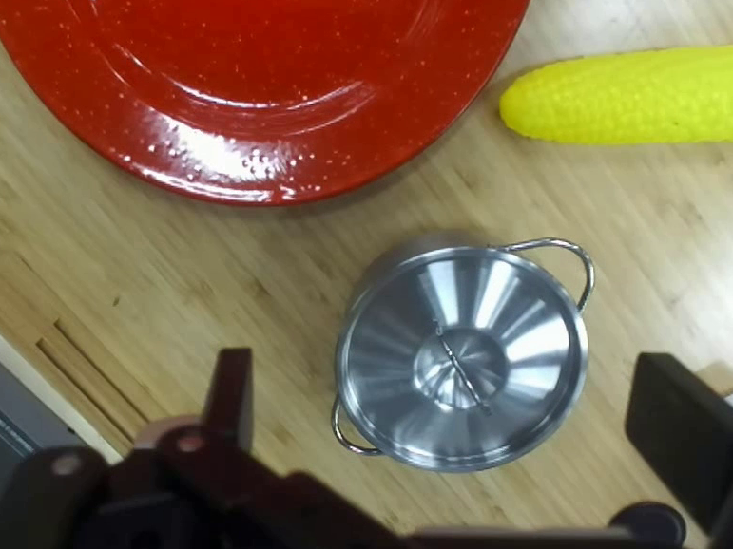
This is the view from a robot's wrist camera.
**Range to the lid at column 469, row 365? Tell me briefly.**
Roughly 33.4 cm from the viewpoint.

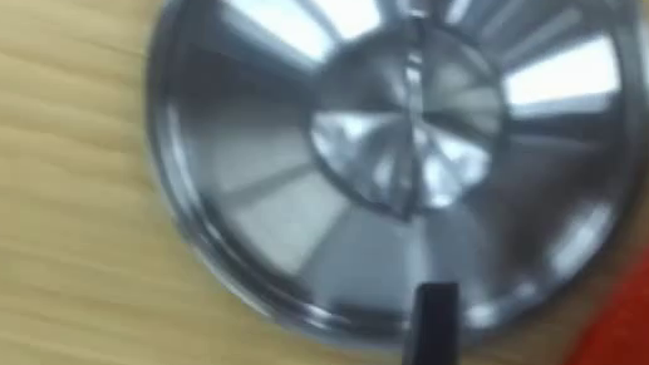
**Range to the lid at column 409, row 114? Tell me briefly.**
Roughly 22.1 cm from the viewpoint.

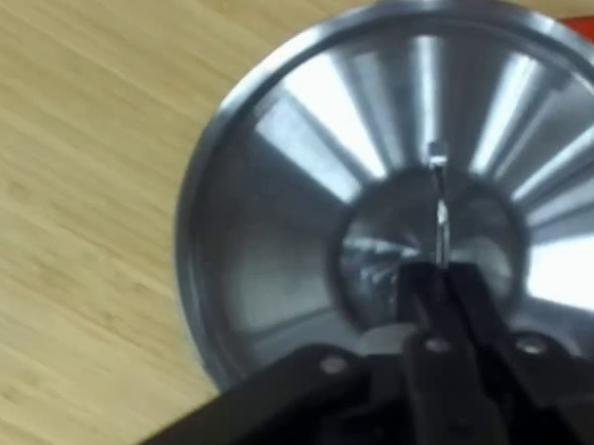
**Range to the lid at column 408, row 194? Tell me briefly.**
Roughly 18.2 cm from the viewpoint.

